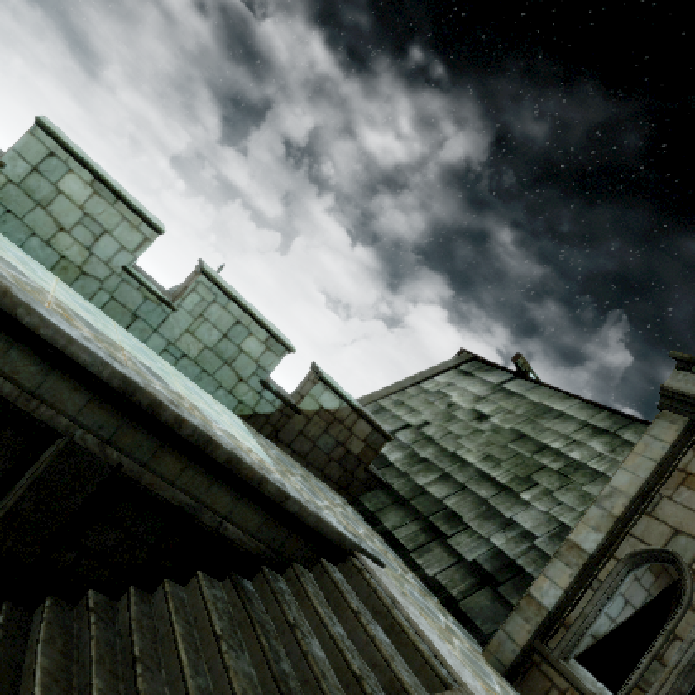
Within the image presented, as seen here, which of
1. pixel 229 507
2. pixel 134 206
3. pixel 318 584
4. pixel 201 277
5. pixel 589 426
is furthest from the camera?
pixel 589 426

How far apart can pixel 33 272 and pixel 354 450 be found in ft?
23.0

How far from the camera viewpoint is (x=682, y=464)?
7.32 m

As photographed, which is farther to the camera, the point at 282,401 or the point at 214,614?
the point at 282,401

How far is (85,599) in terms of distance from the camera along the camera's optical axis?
5420mm

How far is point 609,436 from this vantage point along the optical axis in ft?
39.3

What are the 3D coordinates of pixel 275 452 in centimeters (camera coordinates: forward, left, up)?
(942, 132, -187)

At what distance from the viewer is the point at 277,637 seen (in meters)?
5.52

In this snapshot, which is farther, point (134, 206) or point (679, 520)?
point (134, 206)

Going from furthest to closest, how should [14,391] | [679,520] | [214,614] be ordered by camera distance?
1. [679,520]
2. [214,614]
3. [14,391]

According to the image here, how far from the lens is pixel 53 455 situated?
16.4 ft

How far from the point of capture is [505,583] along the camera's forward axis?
8.83m

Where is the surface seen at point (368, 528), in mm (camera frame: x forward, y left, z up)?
(9965, -344, -3352)

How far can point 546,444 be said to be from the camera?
12.1 metres

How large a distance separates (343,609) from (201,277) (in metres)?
5.64

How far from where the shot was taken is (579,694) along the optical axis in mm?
6428

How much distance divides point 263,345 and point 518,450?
625cm

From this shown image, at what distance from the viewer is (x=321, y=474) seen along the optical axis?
36.2 ft

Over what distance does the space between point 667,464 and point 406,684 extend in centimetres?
468

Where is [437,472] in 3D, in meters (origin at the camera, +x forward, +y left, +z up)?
(11.88, -1.93, -2.74)

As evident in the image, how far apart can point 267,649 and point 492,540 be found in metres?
5.70

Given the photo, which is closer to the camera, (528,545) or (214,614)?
(214,614)

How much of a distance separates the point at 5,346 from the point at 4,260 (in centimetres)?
187
